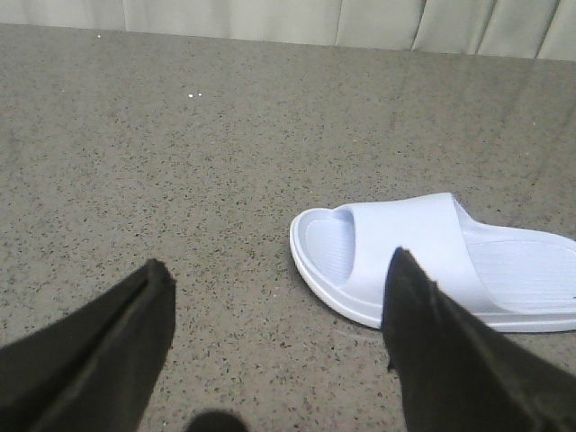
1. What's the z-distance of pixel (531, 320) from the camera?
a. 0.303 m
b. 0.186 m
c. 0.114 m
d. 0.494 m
a. 0.303 m
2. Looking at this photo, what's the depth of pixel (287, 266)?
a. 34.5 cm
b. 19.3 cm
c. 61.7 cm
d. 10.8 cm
a. 34.5 cm
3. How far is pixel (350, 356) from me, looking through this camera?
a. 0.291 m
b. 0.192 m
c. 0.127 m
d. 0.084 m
a. 0.291 m
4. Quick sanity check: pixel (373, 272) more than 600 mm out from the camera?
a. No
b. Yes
a. No
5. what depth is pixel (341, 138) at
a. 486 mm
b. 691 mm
a. 486 mm
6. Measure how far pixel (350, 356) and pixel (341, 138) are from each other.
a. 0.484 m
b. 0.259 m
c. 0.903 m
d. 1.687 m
b. 0.259 m
